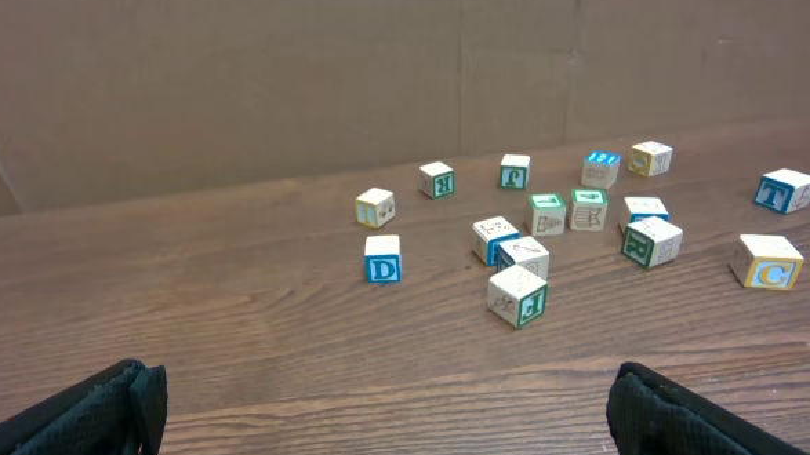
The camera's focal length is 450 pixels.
**Question:** Tell the distance of the fingers tips to the animal-picture cube at <652, 239>.
**Answer:** 35.1 centimetres.

**Question:** How far is the letter cube at <769, 261> beyond where the jaws currently end, along the gripper axis?
**Answer:** 21.2 centimetres.

**Question:** How much left-right adjustment before the fingers are lined up with the letter cube at <769, 261>?
**Answer:** Right 29.4 centimetres.

